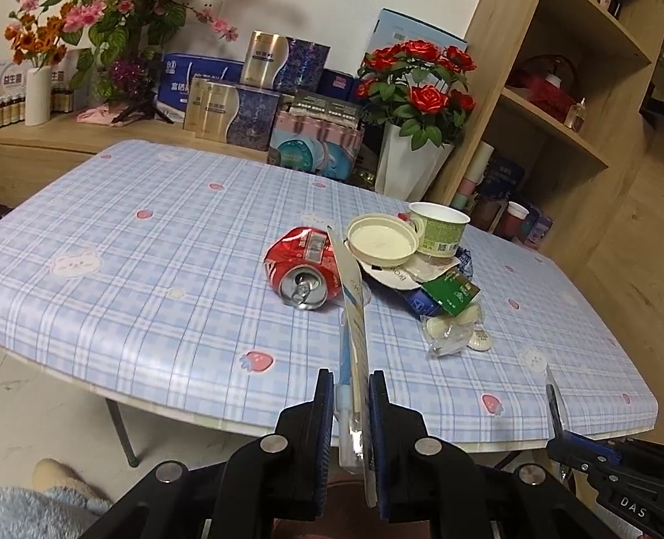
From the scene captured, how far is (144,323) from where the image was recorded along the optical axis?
0.291m

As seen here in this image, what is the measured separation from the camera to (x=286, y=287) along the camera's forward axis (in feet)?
1.186

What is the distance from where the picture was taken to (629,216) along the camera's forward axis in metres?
0.717

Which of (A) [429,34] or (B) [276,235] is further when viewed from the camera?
(A) [429,34]

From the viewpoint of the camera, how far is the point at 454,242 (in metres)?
0.441

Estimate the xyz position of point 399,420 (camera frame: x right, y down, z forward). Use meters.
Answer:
(0.018, 0.041, 0.086)

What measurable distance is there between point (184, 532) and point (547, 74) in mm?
1224

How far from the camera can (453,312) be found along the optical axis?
384 millimetres

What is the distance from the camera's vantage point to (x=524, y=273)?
69.8cm

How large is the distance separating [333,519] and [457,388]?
32.9cm

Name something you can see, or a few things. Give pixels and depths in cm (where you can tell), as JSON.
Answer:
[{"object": "crushed red can", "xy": [301, 266], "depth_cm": 34.9}, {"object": "green paper cup", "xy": [438, 227], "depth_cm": 42.7}, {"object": "checked table", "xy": [128, 266], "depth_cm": 34.6}, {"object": "flat card packet", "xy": [354, 311]}, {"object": "cream lid", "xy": [382, 238], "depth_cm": 45.3}, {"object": "wooden shelf", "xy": [598, 145], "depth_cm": 74.4}]

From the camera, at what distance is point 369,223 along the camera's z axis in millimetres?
466

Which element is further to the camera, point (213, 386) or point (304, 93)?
point (304, 93)

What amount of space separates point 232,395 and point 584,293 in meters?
1.039

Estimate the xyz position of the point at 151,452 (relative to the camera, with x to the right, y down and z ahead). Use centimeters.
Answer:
(-40.2, 38.9, 59.7)

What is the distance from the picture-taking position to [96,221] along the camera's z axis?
0.393m

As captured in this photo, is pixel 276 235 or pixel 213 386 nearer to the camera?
pixel 213 386

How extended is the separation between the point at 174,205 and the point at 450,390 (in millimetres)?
457
